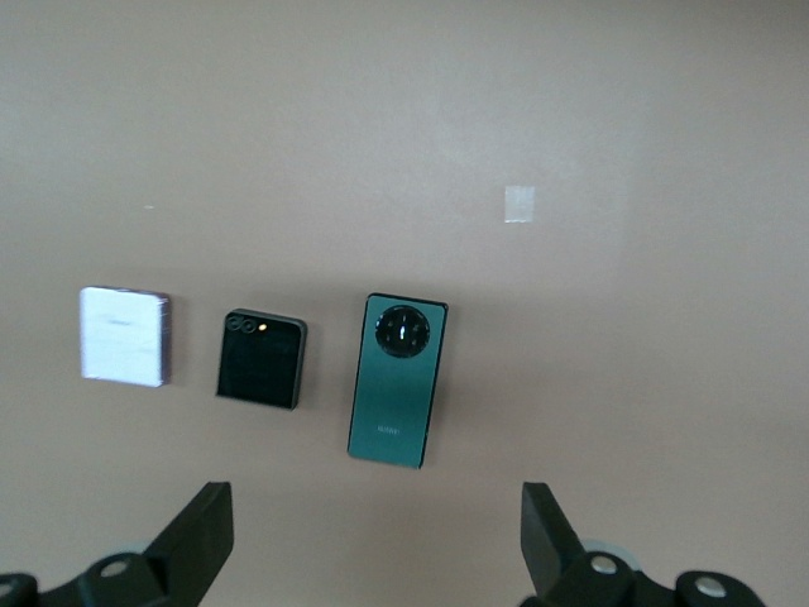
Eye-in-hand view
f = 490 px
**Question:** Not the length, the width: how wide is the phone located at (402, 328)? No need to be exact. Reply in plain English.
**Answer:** Just about 69 mm.

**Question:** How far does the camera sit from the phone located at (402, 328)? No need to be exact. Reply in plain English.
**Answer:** 419 mm.

